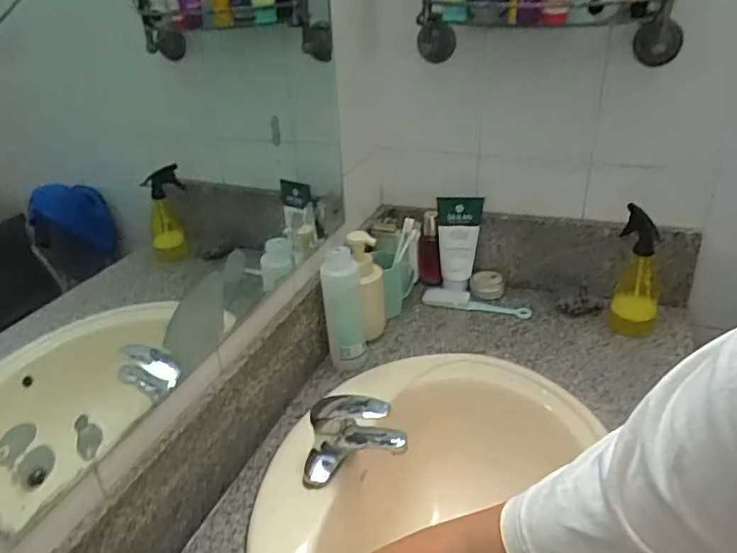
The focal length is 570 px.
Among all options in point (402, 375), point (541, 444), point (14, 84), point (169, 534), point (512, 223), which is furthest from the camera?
point (14, 84)

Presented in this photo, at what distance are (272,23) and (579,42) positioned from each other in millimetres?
494

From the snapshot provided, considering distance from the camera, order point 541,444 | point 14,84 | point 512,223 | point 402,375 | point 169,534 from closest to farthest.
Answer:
point 169,534
point 541,444
point 402,375
point 512,223
point 14,84

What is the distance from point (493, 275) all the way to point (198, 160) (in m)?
0.651

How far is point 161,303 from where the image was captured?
1082 mm

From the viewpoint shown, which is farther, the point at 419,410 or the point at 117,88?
the point at 117,88

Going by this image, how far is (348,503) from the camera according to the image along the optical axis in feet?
2.338

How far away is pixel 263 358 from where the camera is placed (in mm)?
789

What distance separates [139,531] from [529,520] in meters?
0.433

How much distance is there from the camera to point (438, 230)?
3.572 feet

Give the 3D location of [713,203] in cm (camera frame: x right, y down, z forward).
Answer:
(57.6, -12.1, 94.5)

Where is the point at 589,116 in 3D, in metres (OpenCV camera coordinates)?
(0.393, -0.284, 1.004)

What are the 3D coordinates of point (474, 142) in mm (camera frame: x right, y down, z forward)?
(198, -250, 1058)

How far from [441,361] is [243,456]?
0.343m

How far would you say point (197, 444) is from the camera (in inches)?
25.90

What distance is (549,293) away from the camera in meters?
1.090

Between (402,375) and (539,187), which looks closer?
(402,375)

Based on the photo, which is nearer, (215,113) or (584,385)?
(584,385)

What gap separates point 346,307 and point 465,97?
39.9 cm

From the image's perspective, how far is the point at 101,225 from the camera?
130.6cm

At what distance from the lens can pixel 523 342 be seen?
0.966m

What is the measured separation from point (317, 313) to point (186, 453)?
1.054 ft

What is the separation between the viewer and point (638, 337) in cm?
95.8
